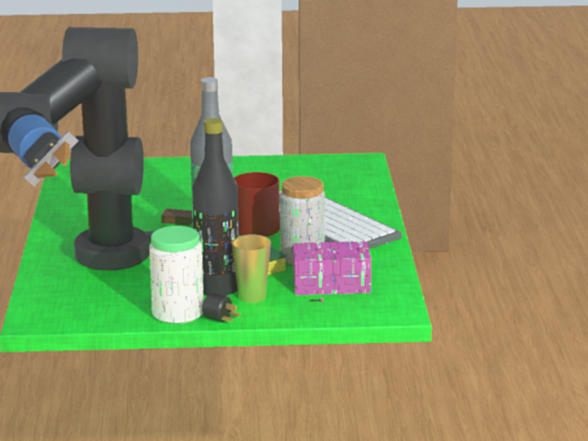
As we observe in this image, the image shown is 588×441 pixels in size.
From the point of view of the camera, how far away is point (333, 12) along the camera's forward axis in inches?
175.03

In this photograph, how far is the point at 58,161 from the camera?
247.4 cm

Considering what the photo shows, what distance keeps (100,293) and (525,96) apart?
143.75 inches

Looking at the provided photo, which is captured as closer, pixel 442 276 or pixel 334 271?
pixel 334 271

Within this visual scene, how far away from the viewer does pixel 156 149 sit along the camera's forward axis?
557.3 centimetres

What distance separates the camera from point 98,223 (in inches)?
109.53

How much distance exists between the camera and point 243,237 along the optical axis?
2.67 m

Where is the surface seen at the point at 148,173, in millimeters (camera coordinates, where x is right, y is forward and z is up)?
(-295, 3221, 96)

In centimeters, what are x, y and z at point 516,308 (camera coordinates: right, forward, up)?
(61.6, 439.7, -24.3)

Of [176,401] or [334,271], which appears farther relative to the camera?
[176,401]

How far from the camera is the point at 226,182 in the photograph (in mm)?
2623

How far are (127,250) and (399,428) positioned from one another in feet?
4.06

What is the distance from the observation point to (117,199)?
276.5 cm

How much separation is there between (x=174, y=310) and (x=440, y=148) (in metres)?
2.16

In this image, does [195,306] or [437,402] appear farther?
[437,402]

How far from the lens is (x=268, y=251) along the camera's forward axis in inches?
103.95

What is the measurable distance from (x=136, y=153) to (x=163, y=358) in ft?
4.81
